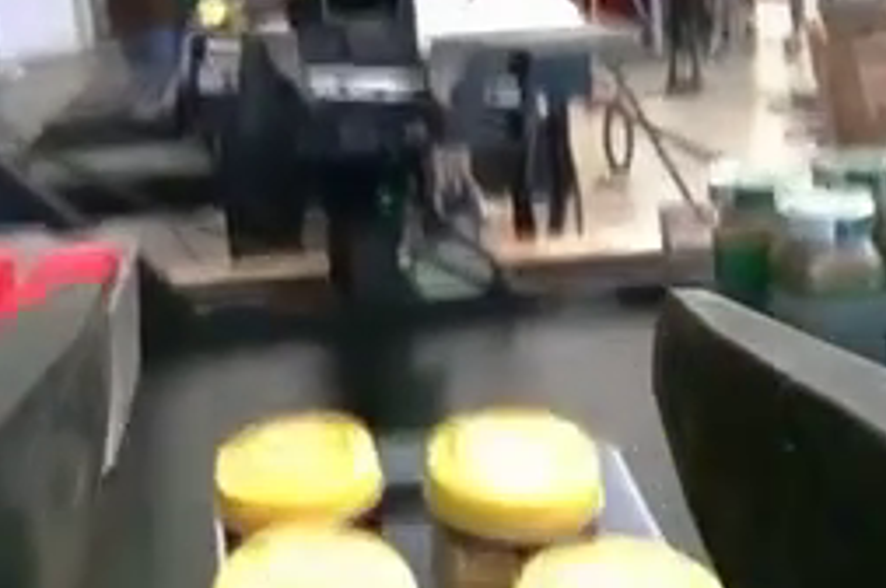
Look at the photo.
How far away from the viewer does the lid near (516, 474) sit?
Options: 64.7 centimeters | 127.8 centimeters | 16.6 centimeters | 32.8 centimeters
32.8 centimeters
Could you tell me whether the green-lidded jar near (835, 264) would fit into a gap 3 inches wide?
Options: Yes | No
Yes
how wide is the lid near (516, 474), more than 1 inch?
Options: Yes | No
Yes
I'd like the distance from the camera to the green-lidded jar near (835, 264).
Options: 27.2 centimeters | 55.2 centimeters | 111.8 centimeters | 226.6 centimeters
55.2 centimeters
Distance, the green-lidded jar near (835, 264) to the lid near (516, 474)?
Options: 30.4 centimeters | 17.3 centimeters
30.4 centimeters
